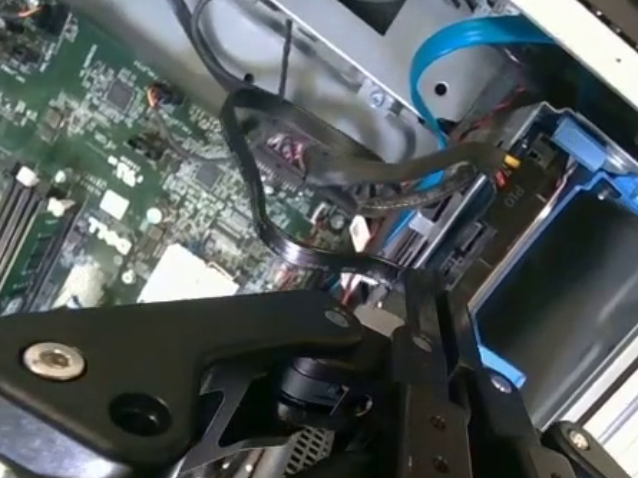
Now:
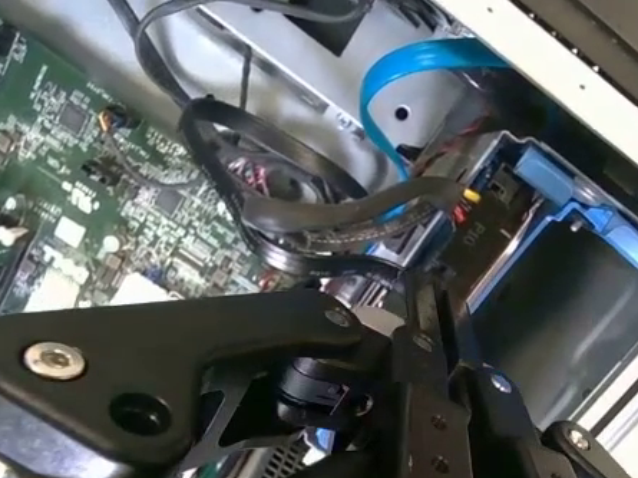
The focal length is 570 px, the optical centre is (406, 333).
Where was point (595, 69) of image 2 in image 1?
[631, 44]
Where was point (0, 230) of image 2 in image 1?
[51, 201]
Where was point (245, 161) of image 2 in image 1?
[283, 137]
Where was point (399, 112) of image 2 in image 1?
[438, 88]
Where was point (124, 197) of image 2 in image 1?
[166, 171]
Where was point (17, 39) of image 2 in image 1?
[70, 19]
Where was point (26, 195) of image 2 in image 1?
[74, 169]
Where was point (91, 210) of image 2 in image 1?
[134, 183]
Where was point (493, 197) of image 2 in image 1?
[532, 162]
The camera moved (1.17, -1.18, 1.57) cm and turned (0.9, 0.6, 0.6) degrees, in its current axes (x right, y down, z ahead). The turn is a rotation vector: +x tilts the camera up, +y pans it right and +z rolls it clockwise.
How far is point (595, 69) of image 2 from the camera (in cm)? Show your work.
Same point in image 1: (631, 44)
Lens distortion: small
With the camera's turn undone = (631, 44) rotated by (-0.9, -0.6, -0.6) degrees = (619, 54)
Shift in x = 619 − 595 = 24 px
Pixels from centre = 619 − 406 = 213 px
Depth = (focal length × move right − pixels from centre × move ahead) ÷ shift = (570 × 1.17 − 213 × 1.57) ÷ 24 = (666.9 − 334.41) ÷ 24 = 332.49 ÷ 24 = 13.9 cm
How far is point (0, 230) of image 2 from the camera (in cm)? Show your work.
Same point in image 1: (51, 201)
Lens distortion: small
With the camera's turn undone = (51, 201) rotated by (-0.9, -0.6, -0.6) degrees = (43, 213)
Shift in x = 43 − 0 = 43 px
Pixels from centre = 43 − 406 = -363 px
Depth = (focal length × move right − pixels from centre × move ahead) ÷ shift = (570 × 1.17 − (-363) × 1.57) ÷ 43 = (666.9 − (-569.91)) ÷ 43 = 1236.81 ÷ 43 = 28.8 cm
